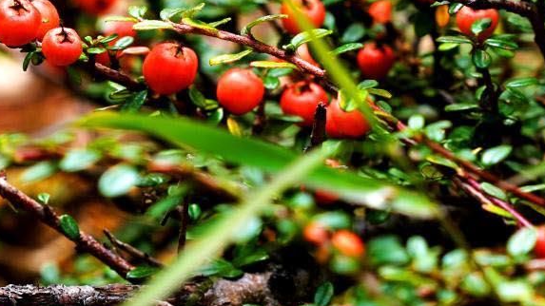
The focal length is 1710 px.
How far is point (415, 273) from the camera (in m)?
0.22
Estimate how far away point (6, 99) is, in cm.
37.7
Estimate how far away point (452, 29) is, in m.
0.26
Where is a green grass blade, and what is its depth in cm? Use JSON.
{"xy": [265, 157], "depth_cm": 21.7}
